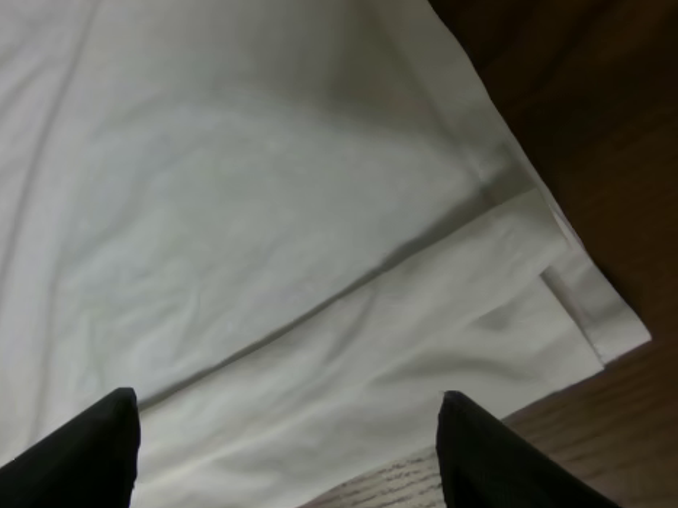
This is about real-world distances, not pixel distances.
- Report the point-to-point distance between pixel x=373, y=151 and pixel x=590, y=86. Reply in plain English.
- ~85 mm
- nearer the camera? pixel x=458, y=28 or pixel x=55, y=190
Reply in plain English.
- Pixel x=458, y=28, it seems.
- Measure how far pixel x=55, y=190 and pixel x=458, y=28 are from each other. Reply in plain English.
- roughly 208 mm
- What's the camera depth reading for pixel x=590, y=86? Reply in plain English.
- Looks like 191 mm.
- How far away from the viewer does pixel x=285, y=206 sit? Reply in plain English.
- Roughly 214 mm from the viewpoint.
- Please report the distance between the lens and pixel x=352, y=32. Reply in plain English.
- Roughly 202 mm.
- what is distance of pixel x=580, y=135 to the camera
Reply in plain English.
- Depth: 193 mm.
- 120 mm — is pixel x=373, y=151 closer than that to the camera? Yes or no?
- No
